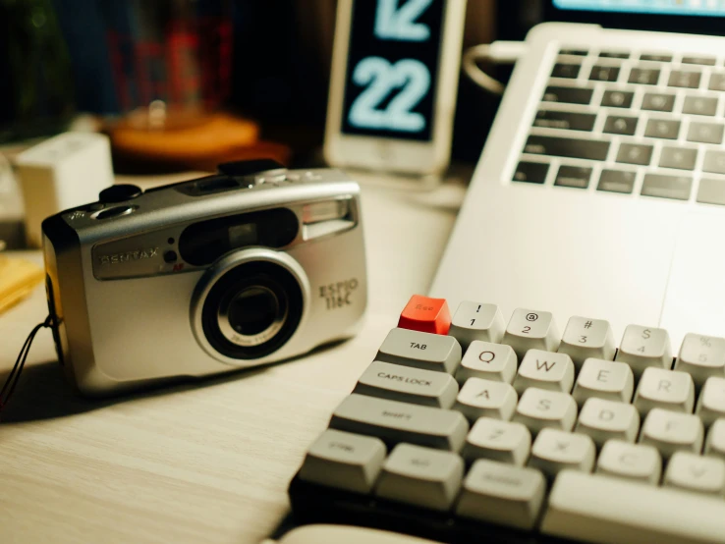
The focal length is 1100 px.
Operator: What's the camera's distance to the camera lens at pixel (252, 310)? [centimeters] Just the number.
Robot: 41.3
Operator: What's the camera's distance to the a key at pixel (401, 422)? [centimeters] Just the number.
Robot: 33.8
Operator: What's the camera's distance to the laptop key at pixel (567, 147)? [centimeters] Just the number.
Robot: 46.4
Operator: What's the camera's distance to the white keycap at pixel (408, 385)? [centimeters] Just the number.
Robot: 35.1
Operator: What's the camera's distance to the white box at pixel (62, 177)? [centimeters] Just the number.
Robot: 51.5
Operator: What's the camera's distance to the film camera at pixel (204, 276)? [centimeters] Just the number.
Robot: 40.0
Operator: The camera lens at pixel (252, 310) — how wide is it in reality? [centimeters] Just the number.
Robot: 2.0
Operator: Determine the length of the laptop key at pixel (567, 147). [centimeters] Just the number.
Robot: 3.5
